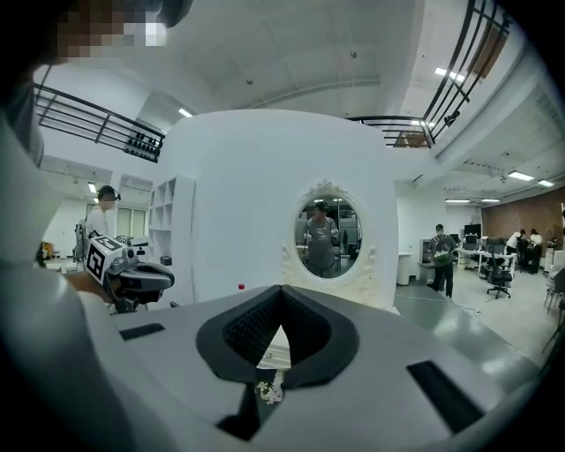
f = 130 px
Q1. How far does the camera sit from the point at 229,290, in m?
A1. about 1.134 meters

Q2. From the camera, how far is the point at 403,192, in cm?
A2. about 272.7 centimeters

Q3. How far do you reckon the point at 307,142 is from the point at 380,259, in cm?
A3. about 96.4 centimeters

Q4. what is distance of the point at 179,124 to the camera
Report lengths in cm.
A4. about 187.9 centimeters

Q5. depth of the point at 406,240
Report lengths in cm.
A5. about 268.4 centimeters

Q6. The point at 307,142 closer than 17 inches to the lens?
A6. nope

